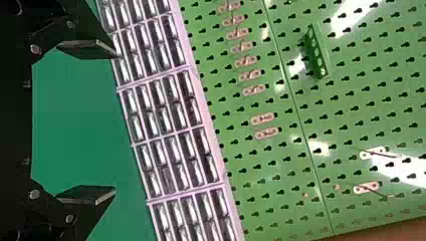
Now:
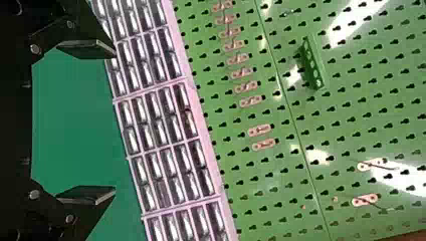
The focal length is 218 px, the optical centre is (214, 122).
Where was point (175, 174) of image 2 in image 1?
[179, 161]
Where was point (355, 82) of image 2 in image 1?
[359, 71]
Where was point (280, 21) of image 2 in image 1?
[285, 9]
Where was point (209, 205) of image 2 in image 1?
[213, 191]
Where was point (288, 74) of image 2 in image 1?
[292, 63]
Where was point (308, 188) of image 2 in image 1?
[310, 176]
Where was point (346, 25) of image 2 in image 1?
[351, 12]
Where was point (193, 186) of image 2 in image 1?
[197, 173]
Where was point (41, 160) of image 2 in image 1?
[50, 144]
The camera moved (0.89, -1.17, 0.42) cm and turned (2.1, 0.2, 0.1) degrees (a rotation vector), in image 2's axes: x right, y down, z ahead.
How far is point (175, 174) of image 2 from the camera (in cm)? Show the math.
Same point in image 1: (179, 161)
Lens distortion: small
Corrected for the turn = (179, 161) rotated by (-2.1, -0.2, -0.1) degrees = (178, 169)
Parallax in y = 169 − 174 = -5 px, too small to triangulate
Depth ≈ 58.4 cm
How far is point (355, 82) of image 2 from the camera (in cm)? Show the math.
Same point in image 1: (359, 71)
Lens distortion: small
Corrected for the turn = (359, 71) rotated by (-2.1, -0.2, -0.1) degrees = (357, 79)
Parallax in y = 79 − 82 = -3 px, too small to triangulate
Depth ≈ 68.6 cm
